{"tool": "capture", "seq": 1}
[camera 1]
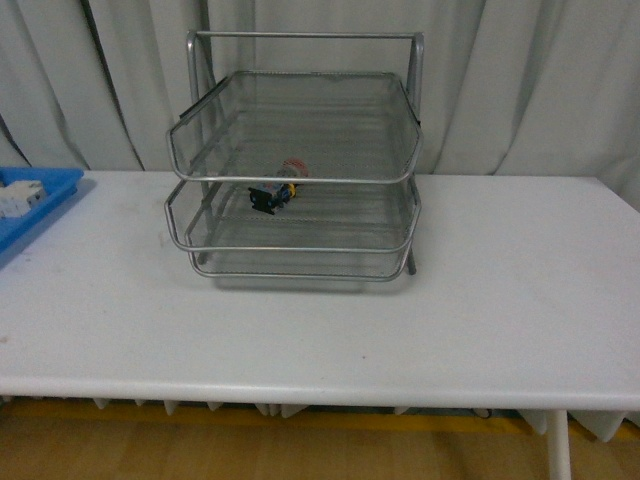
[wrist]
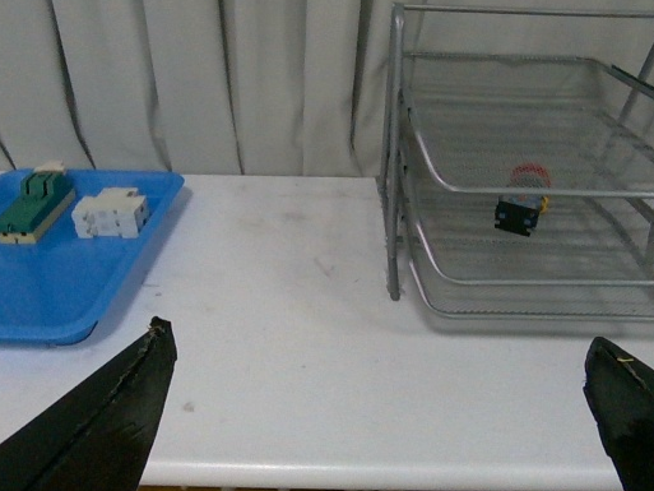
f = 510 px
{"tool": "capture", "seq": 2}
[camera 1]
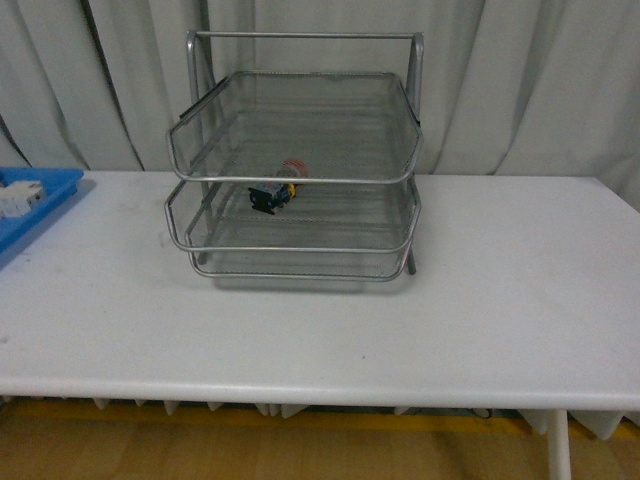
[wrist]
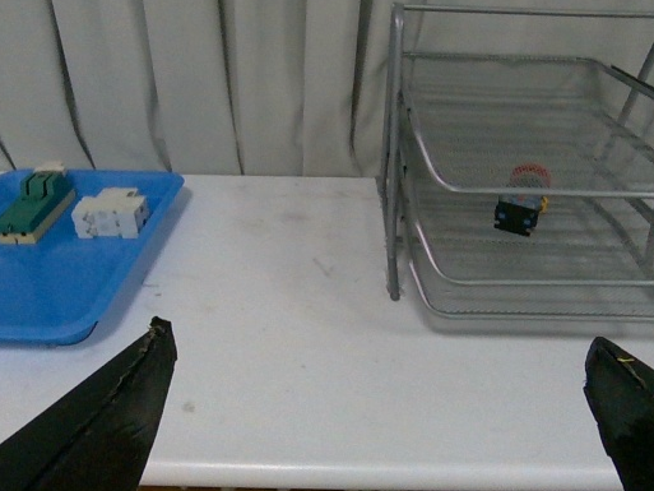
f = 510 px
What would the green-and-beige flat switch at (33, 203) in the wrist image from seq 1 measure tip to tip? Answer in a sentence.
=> That's around 0.118 meters.
